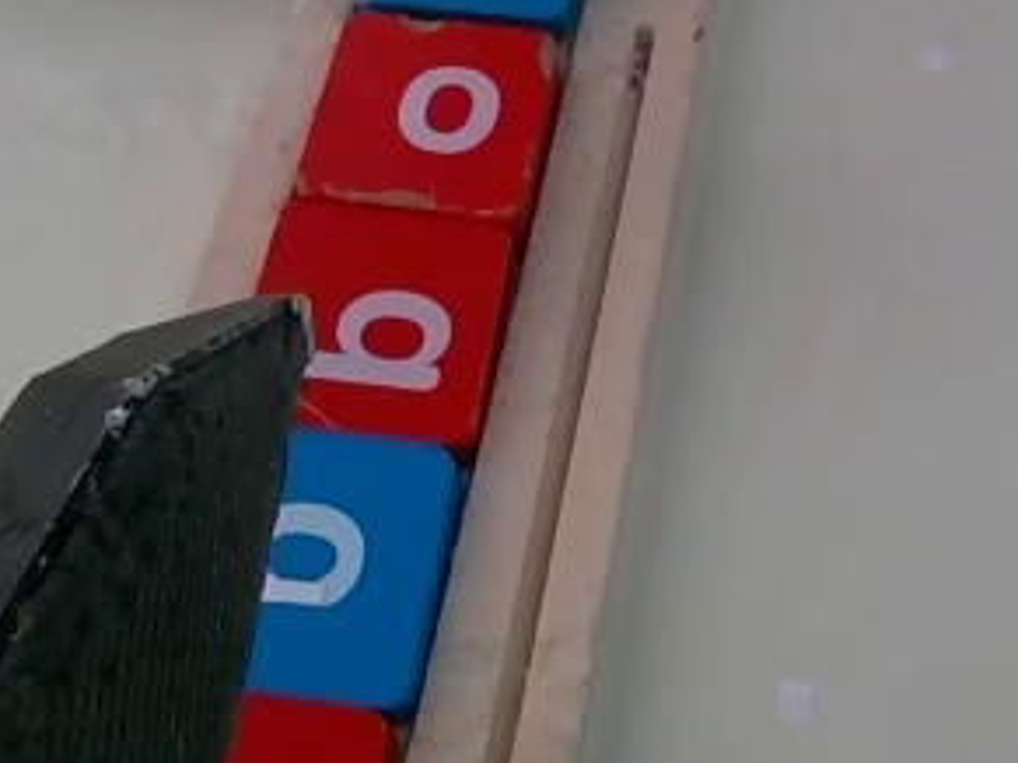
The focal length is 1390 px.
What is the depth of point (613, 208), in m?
0.191
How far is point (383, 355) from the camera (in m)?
0.171
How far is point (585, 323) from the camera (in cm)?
18.2
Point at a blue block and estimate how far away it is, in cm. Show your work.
Location: (369, 502)
Edge pixels: (333, 702), (381, 440)
Apparent size = √((381 - 333)² + (702 - 440)²) = 266 px
Physical size ≈ 3.0 cm
Distance from the camera = focal length · physical size / apparent size = 1390 · 3.0 / 266 = 15.7 cm
